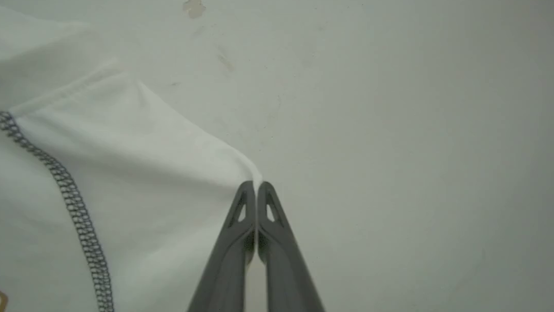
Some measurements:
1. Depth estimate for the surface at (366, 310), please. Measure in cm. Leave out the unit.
22.8
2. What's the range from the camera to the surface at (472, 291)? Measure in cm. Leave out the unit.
24.0
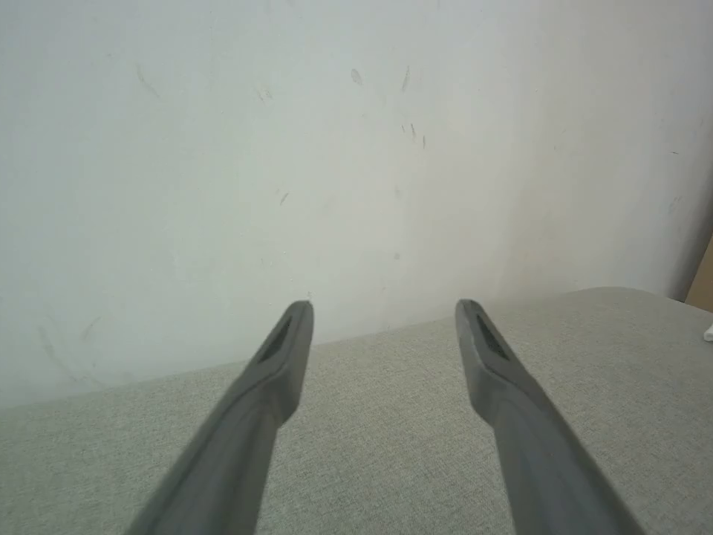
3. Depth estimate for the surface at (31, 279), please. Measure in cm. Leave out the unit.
33.7
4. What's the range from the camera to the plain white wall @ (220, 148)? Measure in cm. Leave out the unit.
36.0
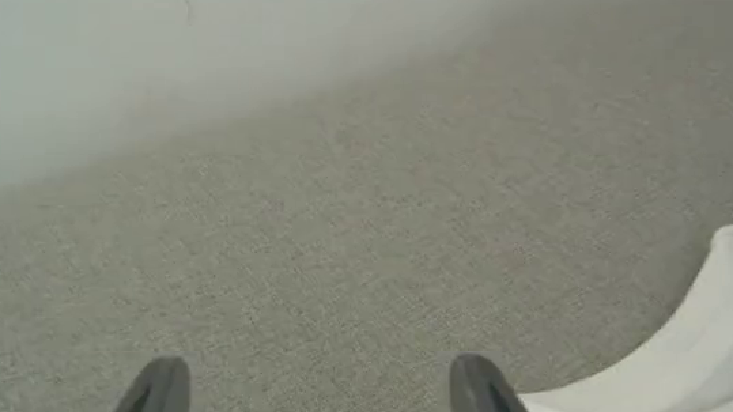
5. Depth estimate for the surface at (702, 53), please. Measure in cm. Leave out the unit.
38.5
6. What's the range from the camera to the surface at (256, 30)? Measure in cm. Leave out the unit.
43.4
